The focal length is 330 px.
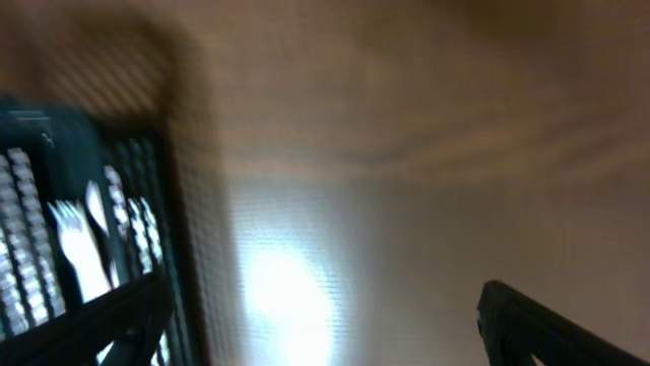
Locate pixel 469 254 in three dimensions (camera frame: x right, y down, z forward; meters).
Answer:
(0.115, 0.057, 0.255)

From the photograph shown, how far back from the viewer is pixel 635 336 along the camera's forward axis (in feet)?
0.84

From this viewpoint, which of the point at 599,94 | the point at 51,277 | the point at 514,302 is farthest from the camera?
the point at 51,277

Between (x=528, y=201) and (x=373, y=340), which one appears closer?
(x=528, y=201)

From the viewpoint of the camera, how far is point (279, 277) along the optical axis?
0.28 meters

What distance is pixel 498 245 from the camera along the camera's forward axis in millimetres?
251

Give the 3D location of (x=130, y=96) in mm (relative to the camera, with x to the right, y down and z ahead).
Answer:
(-149, -66, 254)

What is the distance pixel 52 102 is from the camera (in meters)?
0.26

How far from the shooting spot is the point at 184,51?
0.24 m

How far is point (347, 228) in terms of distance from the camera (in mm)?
260

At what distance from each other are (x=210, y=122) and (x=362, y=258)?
159 mm

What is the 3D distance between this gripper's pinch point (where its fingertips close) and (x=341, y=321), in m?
0.20

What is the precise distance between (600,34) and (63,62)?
1.265 ft

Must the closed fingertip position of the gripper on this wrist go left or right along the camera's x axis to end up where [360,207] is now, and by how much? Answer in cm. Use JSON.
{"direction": "right", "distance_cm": 3.0}

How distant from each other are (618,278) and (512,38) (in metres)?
0.20

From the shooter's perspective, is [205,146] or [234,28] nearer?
[234,28]

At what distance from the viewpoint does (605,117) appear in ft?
0.73

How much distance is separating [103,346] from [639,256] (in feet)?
1.09

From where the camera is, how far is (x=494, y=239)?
0.25 meters

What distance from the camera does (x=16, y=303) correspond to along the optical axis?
0.786 ft

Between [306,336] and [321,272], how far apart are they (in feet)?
0.20

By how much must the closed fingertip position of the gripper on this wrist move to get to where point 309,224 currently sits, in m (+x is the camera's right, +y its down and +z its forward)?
(-0.010, -0.001, 0.168)

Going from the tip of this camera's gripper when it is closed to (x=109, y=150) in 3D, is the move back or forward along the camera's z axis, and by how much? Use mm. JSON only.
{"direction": "forward", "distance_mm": 94}

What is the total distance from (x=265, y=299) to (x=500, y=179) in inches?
8.26

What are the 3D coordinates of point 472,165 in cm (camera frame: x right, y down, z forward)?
(11.0, -1.2, 24.0)

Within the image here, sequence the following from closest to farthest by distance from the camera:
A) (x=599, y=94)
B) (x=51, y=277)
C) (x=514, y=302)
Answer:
(x=514, y=302) → (x=599, y=94) → (x=51, y=277)
